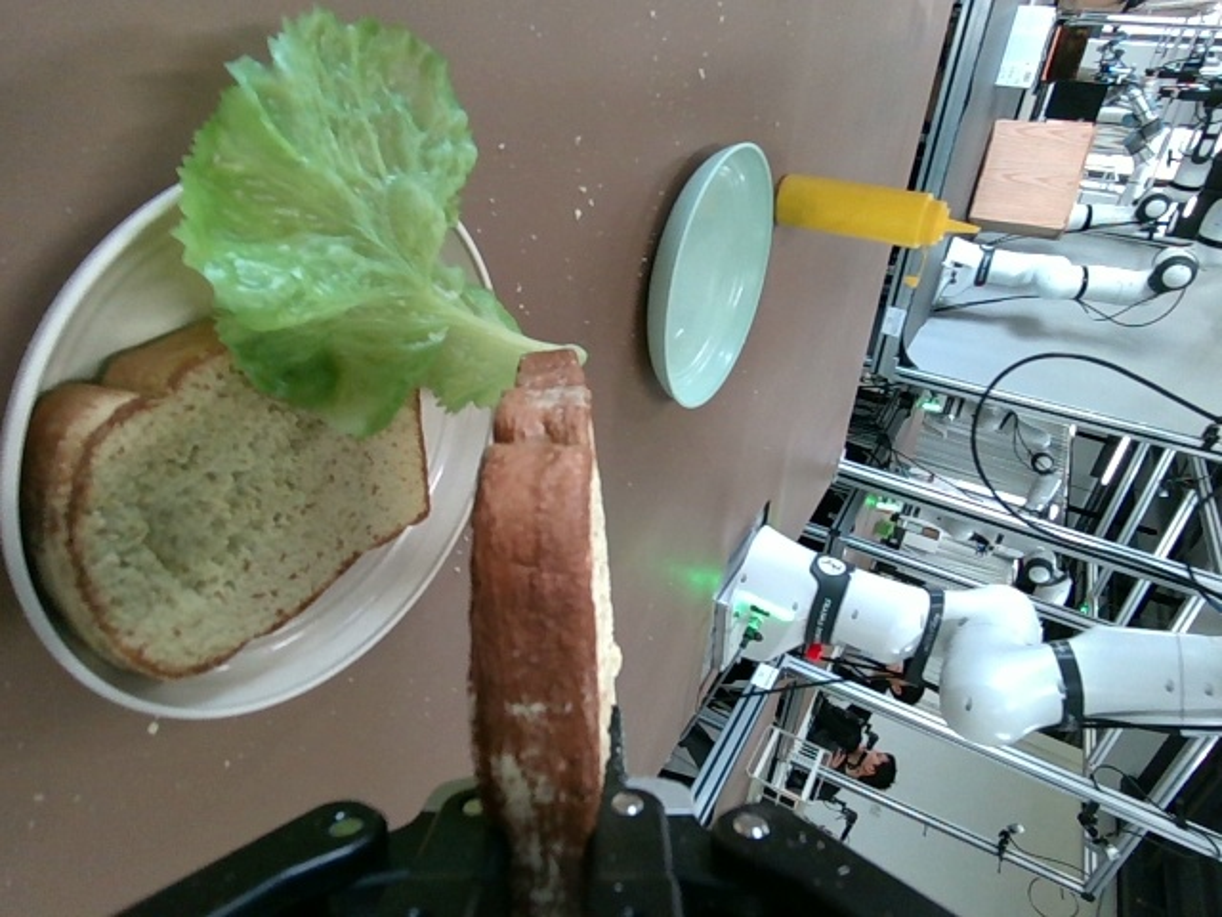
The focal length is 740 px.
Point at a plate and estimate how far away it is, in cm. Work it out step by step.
Location: (711, 262)
Edge pixels: (676, 400), (740, 144)
Apparent span = √((740 - 676)² + (400 - 144)²) = 264 px
Actual span ≈ 18.9 cm
Depth = focal length × actual span / apparent span = 740 × 18.9 / 264 = 53.0 cm
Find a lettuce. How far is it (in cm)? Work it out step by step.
Location: (325, 172)
Edge pixels: (270, 41), (404, 397)
Apparent span = √((404 - 270)² + (397 - 41)²) = 380 px
Actual span ≈ 10.1 cm
Depth = focal length × actual span / apparent span = 740 × 10.1 / 380 = 19.7 cm
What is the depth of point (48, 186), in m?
0.187
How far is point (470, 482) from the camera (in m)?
0.354
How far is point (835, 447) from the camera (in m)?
1.571
